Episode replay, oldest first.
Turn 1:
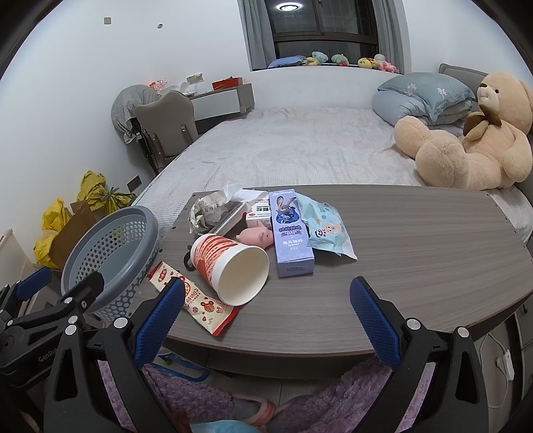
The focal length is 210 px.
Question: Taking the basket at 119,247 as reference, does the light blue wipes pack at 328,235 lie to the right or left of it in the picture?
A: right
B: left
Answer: A

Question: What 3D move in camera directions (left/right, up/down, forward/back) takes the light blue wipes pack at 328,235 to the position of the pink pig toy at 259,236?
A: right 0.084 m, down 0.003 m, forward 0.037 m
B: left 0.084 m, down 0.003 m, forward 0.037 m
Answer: B

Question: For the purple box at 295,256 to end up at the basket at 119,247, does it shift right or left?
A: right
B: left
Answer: B

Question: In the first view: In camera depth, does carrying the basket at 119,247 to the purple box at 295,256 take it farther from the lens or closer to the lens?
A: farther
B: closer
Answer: B

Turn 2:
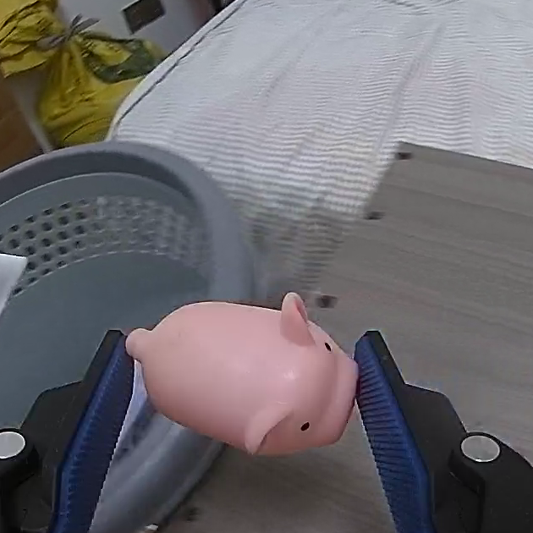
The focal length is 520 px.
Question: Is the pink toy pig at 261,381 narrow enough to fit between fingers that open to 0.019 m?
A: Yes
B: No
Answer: B

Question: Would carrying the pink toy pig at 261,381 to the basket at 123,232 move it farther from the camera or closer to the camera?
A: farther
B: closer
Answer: A

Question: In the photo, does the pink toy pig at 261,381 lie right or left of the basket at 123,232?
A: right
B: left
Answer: A

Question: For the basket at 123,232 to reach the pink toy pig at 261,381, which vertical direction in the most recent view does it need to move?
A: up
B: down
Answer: B

